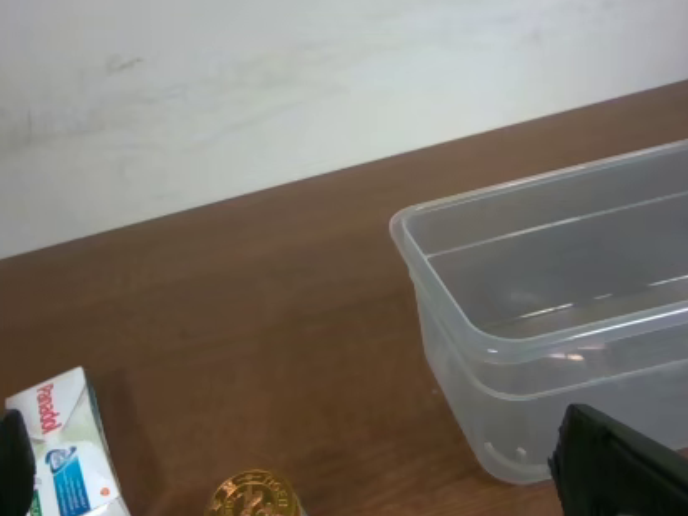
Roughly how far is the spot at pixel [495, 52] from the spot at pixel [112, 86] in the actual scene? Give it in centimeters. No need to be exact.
42 centimeters or so.
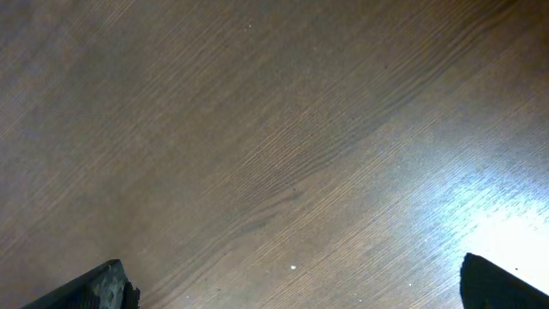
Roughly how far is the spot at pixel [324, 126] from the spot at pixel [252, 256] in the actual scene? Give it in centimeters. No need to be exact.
17 centimeters or so.
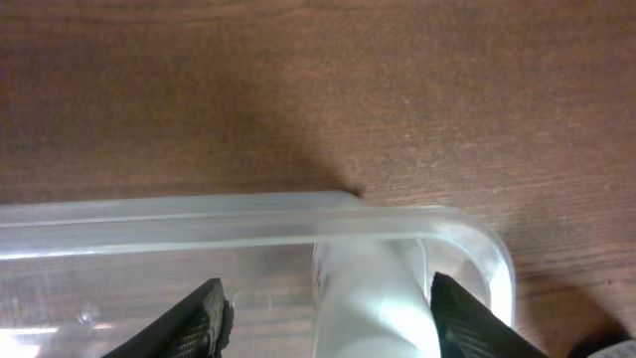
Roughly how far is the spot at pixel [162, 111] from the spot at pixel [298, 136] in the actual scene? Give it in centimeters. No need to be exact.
7 centimeters or so.
